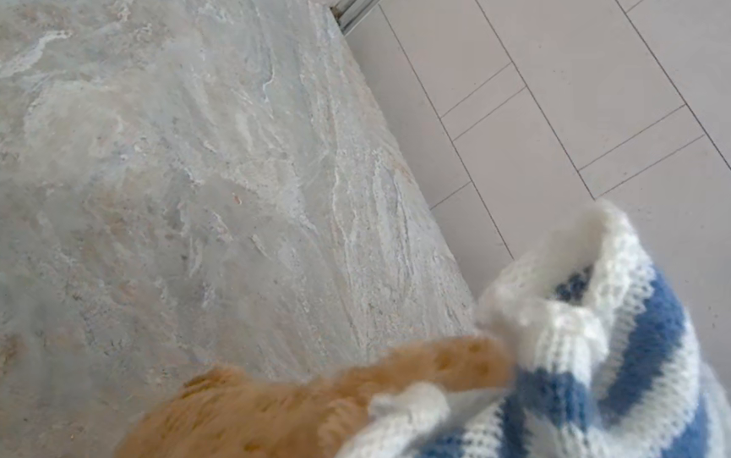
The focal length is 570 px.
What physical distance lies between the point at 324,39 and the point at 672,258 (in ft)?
1.627

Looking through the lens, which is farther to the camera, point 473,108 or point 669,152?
point 473,108

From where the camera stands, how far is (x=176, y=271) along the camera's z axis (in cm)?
39.7

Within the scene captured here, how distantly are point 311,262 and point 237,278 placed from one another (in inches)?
3.62

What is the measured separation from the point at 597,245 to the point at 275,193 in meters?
0.439

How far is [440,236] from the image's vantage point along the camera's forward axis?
0.741 meters

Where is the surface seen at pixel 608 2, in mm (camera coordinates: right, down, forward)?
(289, -255, 690)

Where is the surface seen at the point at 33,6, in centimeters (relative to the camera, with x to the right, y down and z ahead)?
(-25.4, -15.8, 40.6)

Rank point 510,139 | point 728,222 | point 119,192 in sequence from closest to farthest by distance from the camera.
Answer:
1. point 119,192
2. point 728,222
3. point 510,139

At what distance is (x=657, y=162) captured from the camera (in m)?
0.675

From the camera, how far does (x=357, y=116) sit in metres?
0.724

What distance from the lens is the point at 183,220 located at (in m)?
0.422

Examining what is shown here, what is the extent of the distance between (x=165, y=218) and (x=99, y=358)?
0.378 feet

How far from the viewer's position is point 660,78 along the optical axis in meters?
0.668

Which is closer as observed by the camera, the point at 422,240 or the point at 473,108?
the point at 422,240

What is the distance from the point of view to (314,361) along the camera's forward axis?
0.461 m

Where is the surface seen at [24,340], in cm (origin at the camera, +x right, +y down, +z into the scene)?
(-18.7, 5.6, 29.9)

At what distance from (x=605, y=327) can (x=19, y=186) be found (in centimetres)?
35.1

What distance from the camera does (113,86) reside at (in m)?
0.430

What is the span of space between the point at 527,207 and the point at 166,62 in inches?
19.13

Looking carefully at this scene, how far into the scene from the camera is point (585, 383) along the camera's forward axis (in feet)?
0.303

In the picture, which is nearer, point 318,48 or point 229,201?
point 229,201

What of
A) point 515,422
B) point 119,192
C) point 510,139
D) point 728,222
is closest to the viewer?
point 515,422
